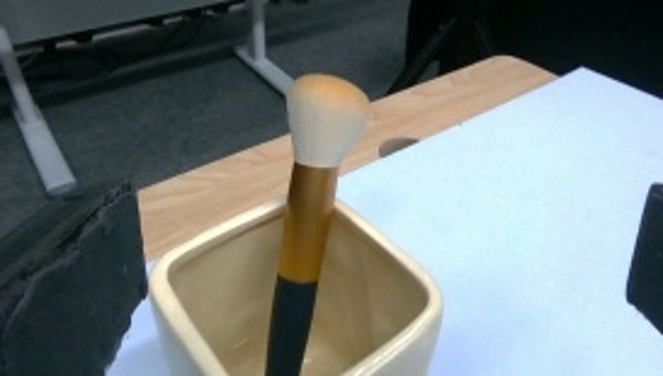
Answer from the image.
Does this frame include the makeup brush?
Yep
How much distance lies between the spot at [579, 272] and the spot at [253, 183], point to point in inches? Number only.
9.7
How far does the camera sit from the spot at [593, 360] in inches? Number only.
11.4
